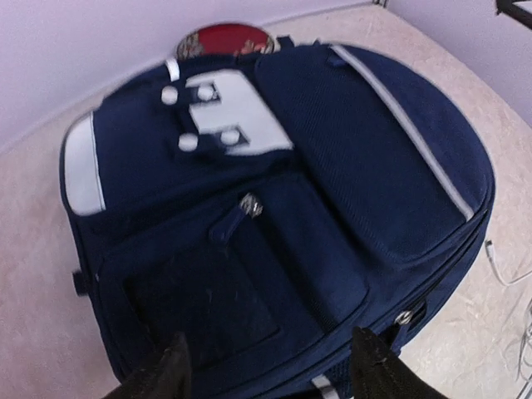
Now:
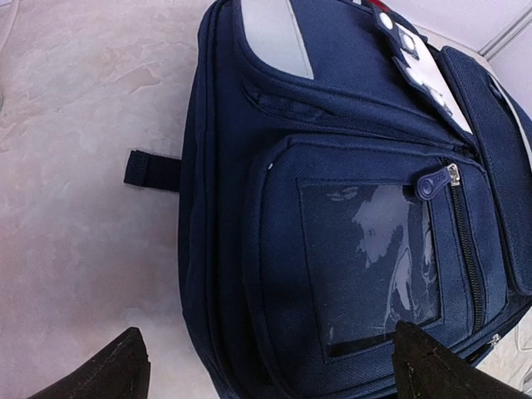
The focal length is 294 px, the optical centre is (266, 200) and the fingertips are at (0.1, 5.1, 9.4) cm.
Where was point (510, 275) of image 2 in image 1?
[370, 255]
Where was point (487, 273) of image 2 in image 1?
[317, 276]
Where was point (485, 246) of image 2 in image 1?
[310, 252]
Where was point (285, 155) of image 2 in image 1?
[104, 267]
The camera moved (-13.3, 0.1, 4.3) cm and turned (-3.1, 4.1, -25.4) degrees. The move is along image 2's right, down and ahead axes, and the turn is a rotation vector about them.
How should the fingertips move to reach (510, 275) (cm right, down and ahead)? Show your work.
Match in image 1: (370, 255)
Lens distortion: too large to triangulate
Depth by eye ~ 14.9 cm
Right of the camera ~ 16.9 cm
Down from the camera ~ 5.2 cm
From the fingertips = (right, down, depth) - fingertips = (16.9, 5.2, 14.9) - (0.1, 5.1, 9.4) = (16.8, 0.1, 5.5) cm
Would the fingertips close on that exact spot? no
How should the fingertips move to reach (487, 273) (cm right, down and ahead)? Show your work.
Match in image 1: (317, 276)
Lens distortion: too large to triangulate
Depth by eye ~ 14.1 cm
Right of the camera ~ 13.6 cm
Down from the camera ~ 4.5 cm
From the fingertips = (right, down, depth) - fingertips = (13.6, 4.5, 14.1) - (0.1, 5.1, 9.4) = (13.5, -0.6, 4.7) cm
Would the fingertips close on that exact spot? no
